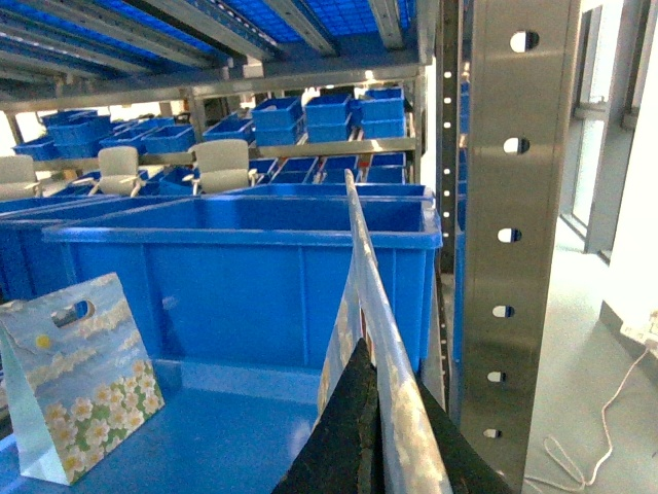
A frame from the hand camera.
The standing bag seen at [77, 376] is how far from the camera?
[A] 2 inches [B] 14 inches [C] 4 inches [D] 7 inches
[B]
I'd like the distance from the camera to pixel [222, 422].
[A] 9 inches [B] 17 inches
[B]
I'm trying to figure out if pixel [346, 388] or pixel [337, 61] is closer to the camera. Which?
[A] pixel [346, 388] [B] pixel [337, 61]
[A]
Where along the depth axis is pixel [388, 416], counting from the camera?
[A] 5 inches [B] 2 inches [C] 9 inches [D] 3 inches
[D]
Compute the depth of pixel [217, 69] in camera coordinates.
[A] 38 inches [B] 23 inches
[A]
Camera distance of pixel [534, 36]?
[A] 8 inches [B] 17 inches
[A]
